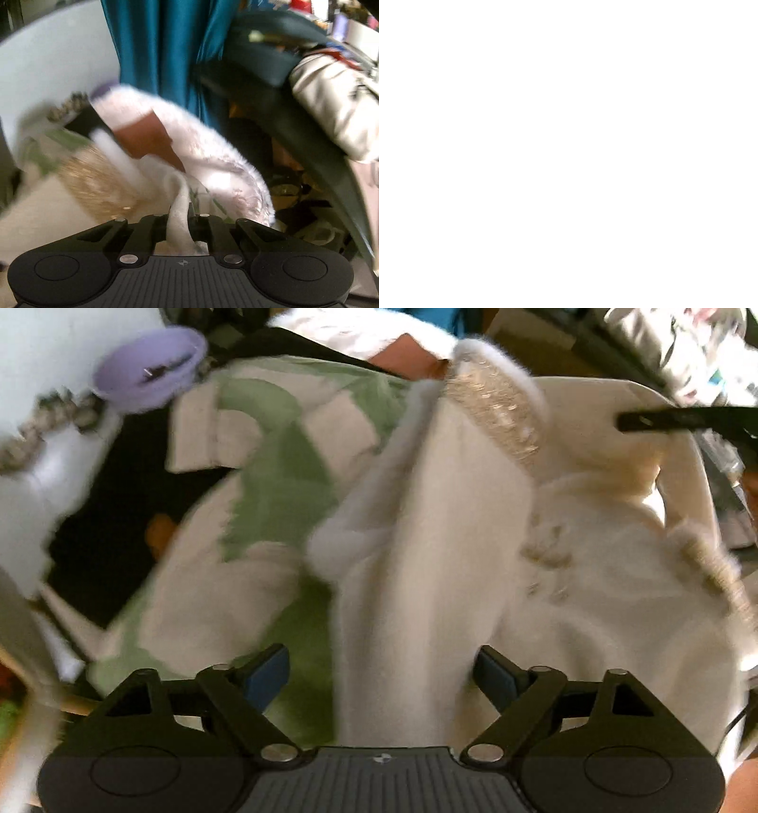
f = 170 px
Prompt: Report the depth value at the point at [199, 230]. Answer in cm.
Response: About 9.2 centimetres.

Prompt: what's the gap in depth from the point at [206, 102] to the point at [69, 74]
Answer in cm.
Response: About 88.4 centimetres.

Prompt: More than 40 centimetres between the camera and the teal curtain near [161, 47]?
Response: No.

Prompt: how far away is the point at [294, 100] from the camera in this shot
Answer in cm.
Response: About 22.3 centimetres.

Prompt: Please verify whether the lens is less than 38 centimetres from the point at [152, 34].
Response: Yes.

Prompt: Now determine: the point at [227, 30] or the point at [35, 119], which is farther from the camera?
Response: The point at [35, 119].

